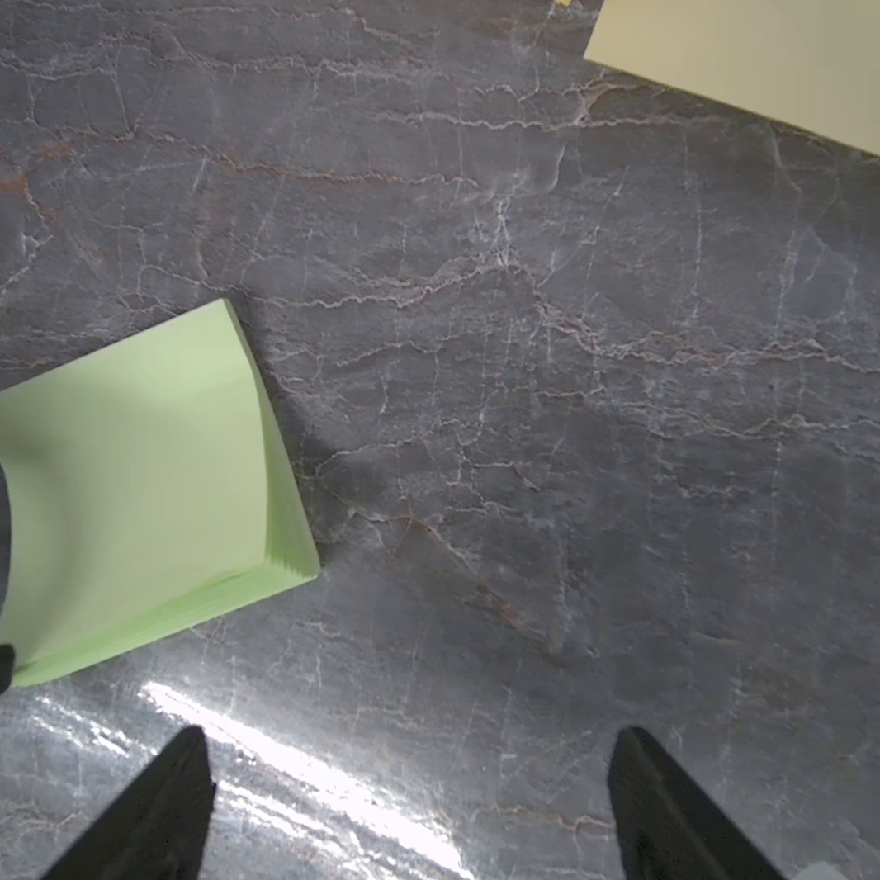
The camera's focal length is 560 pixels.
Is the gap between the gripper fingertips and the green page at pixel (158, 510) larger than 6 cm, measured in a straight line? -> Yep
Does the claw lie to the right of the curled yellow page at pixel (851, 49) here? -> Nope
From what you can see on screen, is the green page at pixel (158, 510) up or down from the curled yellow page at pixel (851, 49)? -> Down
